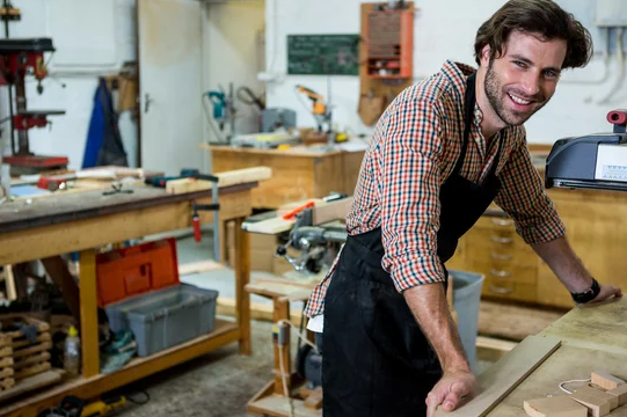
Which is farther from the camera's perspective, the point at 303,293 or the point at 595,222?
the point at 595,222

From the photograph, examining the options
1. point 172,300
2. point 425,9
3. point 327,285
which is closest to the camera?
point 327,285

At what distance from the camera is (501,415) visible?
4.76 feet

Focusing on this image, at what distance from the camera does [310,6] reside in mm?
6490

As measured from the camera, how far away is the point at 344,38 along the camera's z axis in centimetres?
632

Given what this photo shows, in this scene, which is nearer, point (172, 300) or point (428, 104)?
point (428, 104)

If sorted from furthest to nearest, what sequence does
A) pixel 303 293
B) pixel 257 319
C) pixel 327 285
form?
pixel 257 319 → pixel 303 293 → pixel 327 285

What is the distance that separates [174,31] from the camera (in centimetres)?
687

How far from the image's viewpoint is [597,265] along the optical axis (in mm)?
4454

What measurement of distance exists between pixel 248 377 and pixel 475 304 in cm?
117

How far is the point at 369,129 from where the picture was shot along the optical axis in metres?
6.33

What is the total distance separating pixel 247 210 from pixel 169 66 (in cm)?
315

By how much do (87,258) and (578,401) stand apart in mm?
2334

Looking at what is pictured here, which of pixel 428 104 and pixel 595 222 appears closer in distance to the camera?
pixel 428 104

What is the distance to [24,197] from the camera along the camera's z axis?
3.46 meters

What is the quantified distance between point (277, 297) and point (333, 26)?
3.51 metres

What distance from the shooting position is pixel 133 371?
3.60 meters

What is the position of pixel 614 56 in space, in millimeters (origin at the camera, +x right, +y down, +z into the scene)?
(1892, -957, 5199)

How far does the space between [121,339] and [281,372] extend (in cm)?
75

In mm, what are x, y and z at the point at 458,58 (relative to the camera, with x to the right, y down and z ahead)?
(1025, -1062, 5878)

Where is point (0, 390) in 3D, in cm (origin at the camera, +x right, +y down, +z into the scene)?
(-118, 69, 315)

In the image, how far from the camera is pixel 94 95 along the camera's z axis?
640 centimetres

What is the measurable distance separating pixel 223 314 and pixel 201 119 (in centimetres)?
289
